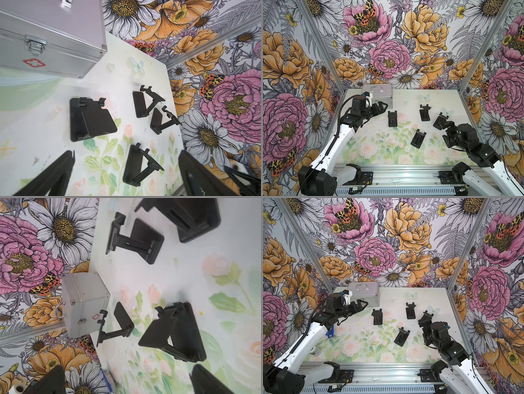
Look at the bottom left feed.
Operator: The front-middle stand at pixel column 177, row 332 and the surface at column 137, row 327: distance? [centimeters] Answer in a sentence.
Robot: Between the front-middle stand at pixel column 177, row 332 and the surface at column 137, row 327, the distance is 15.6 centimeters.
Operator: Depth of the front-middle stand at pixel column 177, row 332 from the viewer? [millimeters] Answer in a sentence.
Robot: Along the camera's viewing axis, the front-middle stand at pixel column 177, row 332 is 301 millimeters out.
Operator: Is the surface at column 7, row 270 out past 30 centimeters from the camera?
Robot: yep
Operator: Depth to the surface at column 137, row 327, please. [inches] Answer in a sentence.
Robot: From the lens, the surface at column 137, row 327 is about 17.0 inches away.
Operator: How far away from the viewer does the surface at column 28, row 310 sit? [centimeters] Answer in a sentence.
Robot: The surface at column 28, row 310 lies at roughly 70.3 centimeters from the camera.
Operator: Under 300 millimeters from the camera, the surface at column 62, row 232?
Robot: nope
